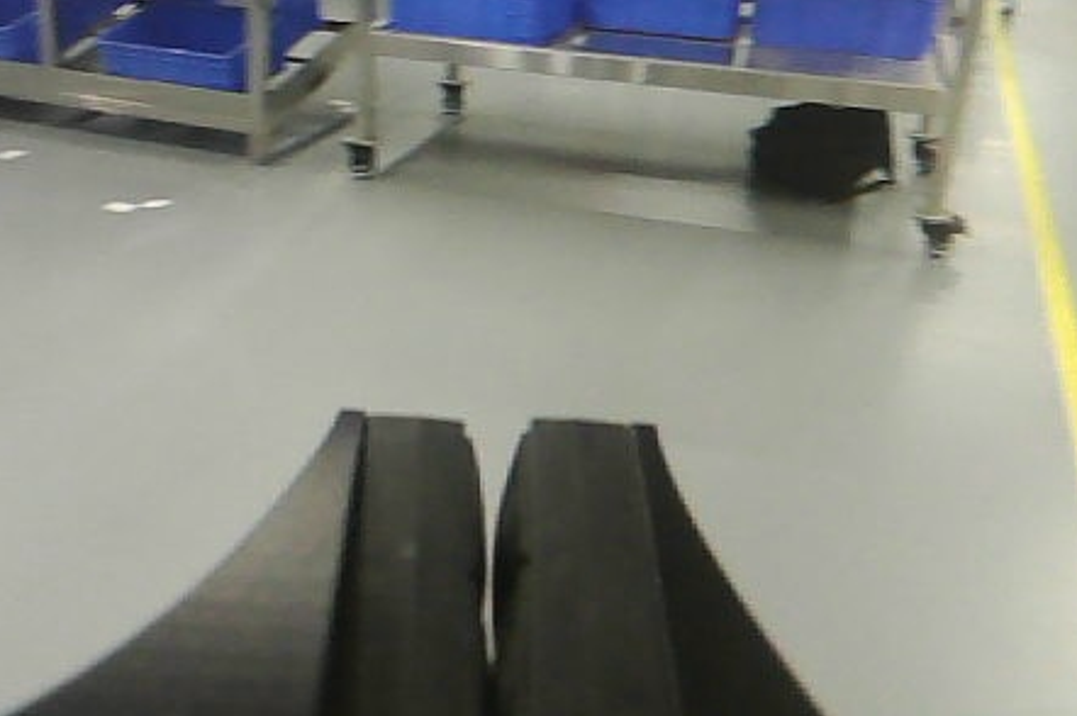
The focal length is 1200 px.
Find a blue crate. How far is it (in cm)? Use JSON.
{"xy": [885, 15], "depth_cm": 294.0}
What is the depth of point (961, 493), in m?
1.808
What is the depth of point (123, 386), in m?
2.032
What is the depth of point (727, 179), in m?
3.154
